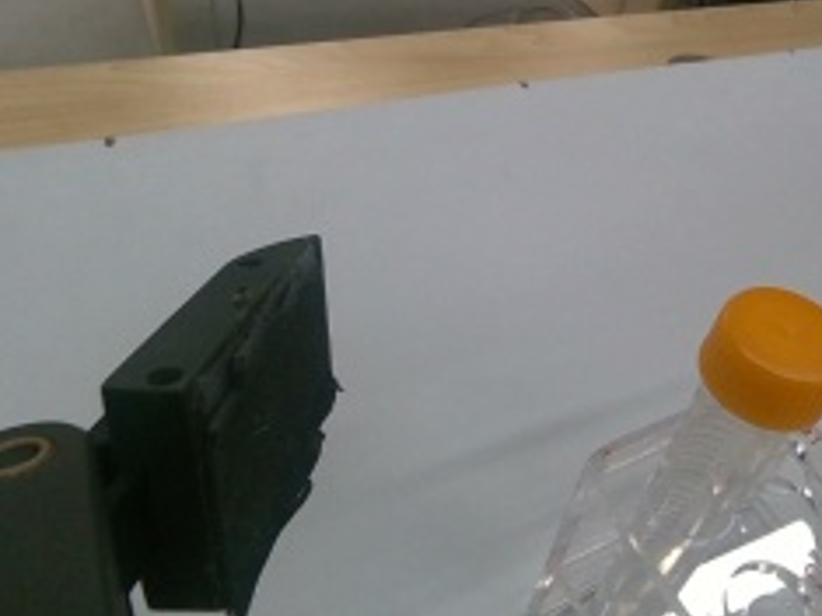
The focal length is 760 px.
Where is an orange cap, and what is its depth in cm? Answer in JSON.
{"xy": [778, 348], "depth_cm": 11.2}
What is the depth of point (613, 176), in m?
0.354
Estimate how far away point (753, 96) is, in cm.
43.4
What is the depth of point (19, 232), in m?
0.269
